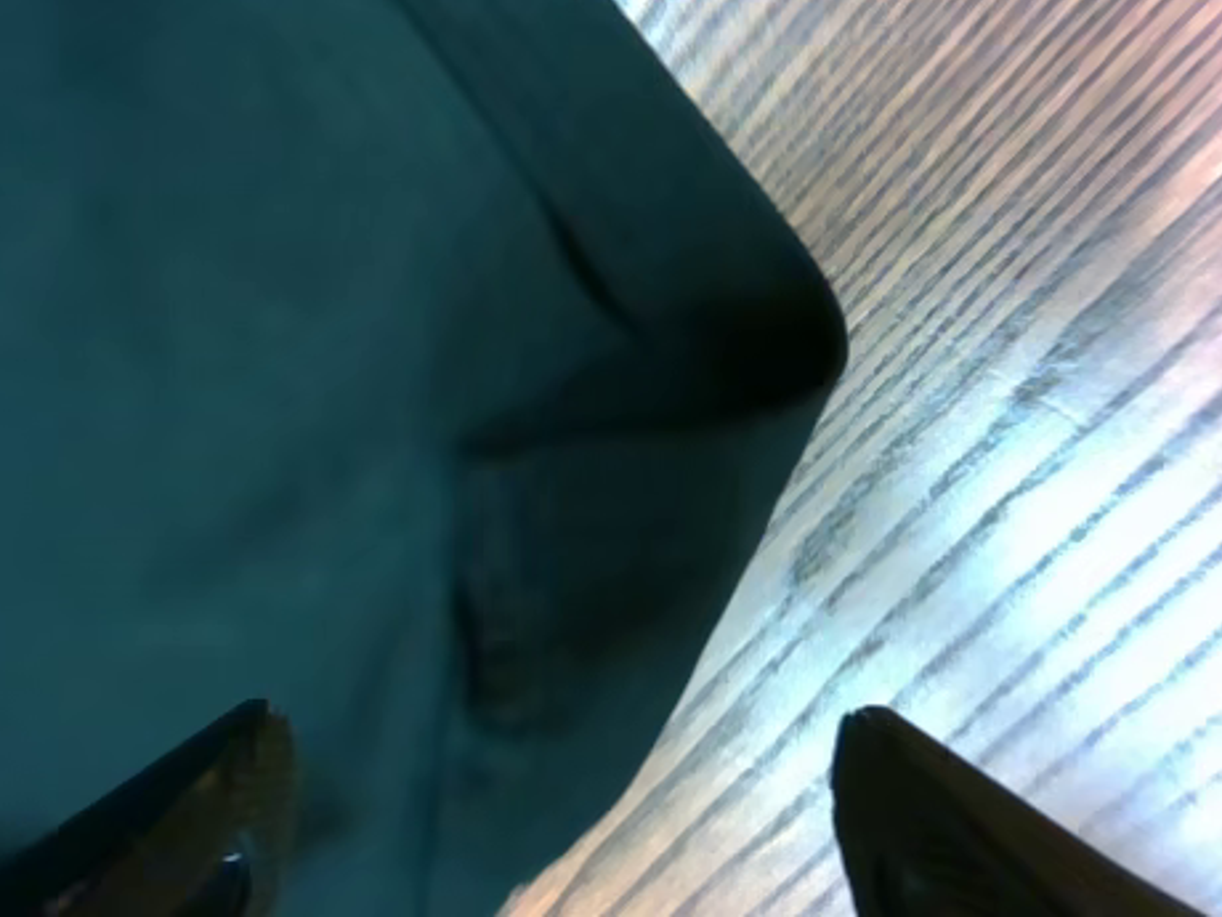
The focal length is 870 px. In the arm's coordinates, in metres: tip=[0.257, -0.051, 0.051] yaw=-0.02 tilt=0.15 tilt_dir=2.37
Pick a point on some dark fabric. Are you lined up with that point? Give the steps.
Dark fabric: pixel (282, 317)
Going straight down, the gripper lands at: (601, 521)
Gap right in the picture ≈ -0.057 m
Gap up in the picture ≈ 0.034 m
Picture right, in the arm's axes = (cos(yaw), sin(yaw)) = (cos(-0.02), sin(-0.02)) = (1.000, -0.020)
Picture up, in the arm's axes = (-sin(yaw), cos(yaw)) = (0.020, 1.000)
Move = gap right × picture right + gap up × picture up = -0.057 × (1.000, -0.020) + 0.034 × (0.020, 1.000) = (-0.056, 0.035) m
Goal = tip + move = (0.257, -0.051) + (-0.056, 0.035) = (0.201, -0.016) m
Distance to move = √((-0.056)² + 0.035²) = 0.066 m
Lined up (within 0.02 m)? 0.066 ≥ 0.02, so no
